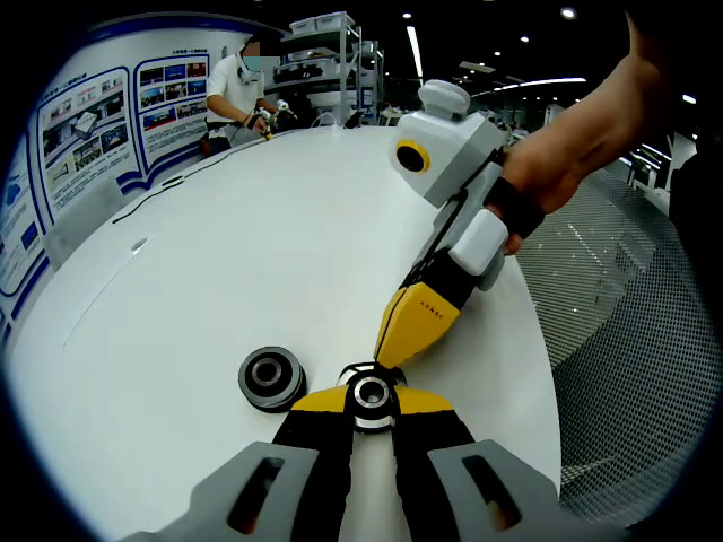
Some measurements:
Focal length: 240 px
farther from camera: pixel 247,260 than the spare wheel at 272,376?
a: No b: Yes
b
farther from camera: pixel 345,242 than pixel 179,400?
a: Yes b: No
a
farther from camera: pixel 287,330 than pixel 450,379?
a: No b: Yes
b
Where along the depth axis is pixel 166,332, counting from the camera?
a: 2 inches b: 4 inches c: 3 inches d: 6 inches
d
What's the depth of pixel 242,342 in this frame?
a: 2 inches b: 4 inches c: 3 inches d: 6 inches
d
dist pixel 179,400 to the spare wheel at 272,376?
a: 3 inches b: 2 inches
a
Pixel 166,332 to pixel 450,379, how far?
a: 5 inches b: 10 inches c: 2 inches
b
